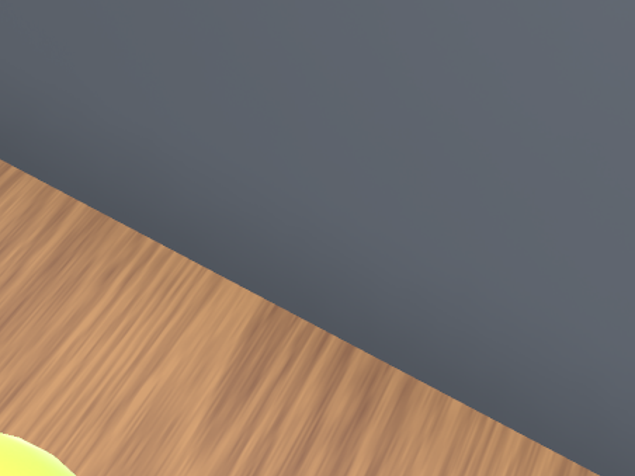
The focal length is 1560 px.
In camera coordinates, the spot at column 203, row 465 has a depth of 353 millimeters.
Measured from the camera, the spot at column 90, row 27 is 407 millimeters away.
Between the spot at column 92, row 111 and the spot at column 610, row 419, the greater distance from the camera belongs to the spot at column 92, row 111.
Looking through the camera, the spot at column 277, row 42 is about 361 millimeters away.
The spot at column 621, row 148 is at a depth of 305 millimeters.
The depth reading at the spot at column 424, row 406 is 369 millimeters.
